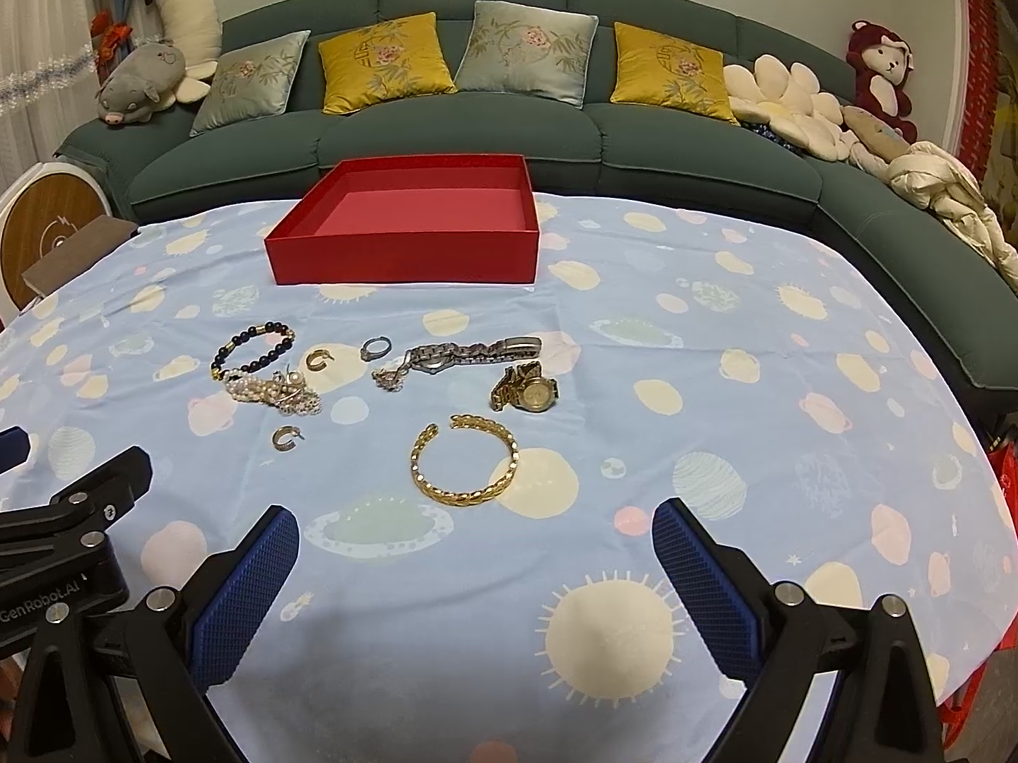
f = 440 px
Prompt: To land on the red box near x=410, y=217, should the pale blue planet-print cloth near x=504, y=666 move up or down on screen?
Response: Up.

Prompt: Direction in the image for moving the red box near x=410, y=217 to the gold watch? Answer up or down.
Response: Down.

Prompt: Is the gripper opening of 90 millimetres wide enough to fit around the gold watch?
Response: Yes.

Prompt: Would you say the red box near x=410, y=217 is farther from the viewer than the gold watch, or closer to the viewer?
Response: Farther.

